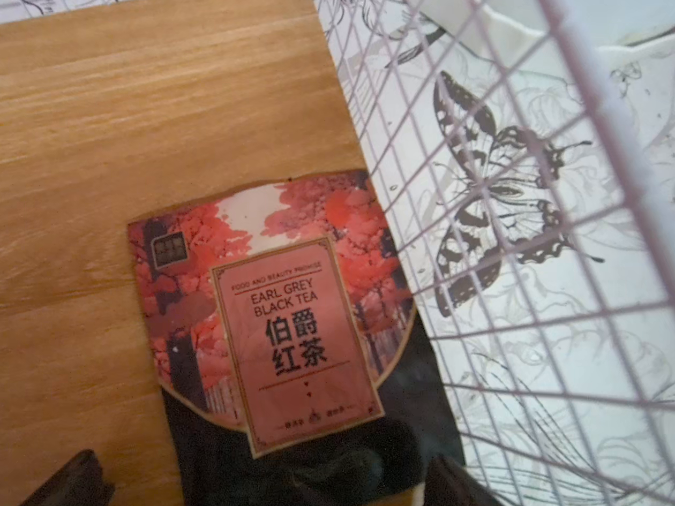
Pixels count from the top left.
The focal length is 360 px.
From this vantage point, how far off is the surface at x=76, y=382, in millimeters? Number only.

86

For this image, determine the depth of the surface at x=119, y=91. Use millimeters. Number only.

116

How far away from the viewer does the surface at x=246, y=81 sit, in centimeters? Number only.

12.8

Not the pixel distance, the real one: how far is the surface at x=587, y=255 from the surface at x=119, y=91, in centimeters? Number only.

17.5

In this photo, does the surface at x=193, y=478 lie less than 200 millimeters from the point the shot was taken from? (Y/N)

Y.

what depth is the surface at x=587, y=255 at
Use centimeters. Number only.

14.9

